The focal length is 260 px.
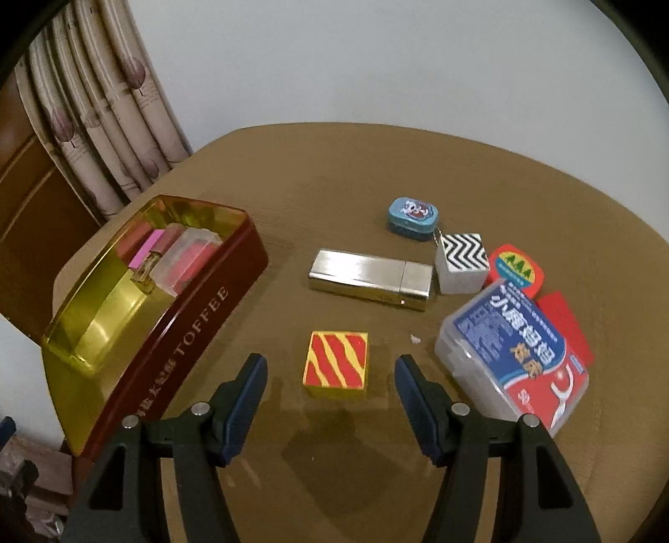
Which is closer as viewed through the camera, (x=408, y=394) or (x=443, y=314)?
(x=408, y=394)

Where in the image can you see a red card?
(565, 325)

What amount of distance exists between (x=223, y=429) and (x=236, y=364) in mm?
118

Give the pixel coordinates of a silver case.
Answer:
[370,277]

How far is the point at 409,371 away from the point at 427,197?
8.80 inches

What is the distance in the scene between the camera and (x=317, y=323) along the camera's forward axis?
0.612ft

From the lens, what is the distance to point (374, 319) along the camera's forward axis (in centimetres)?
18.0

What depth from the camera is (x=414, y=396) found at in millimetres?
85

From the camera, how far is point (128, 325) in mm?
206

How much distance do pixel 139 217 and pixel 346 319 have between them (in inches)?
10.60

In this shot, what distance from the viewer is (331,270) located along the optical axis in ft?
0.628

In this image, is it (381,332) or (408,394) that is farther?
(381,332)

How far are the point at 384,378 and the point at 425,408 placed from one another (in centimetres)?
8.2

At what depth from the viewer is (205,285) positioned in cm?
16.7

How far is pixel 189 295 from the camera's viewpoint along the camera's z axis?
15.7cm

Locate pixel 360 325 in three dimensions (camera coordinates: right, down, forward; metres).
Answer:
(0.022, 0.029, 0.179)

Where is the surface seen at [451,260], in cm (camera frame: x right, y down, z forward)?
(8.5, -1.6, 16.3)

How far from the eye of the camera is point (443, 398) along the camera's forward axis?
0.078 meters

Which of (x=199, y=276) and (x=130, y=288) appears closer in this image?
(x=199, y=276)

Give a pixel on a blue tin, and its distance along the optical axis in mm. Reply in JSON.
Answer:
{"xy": [413, 217], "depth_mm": 206}
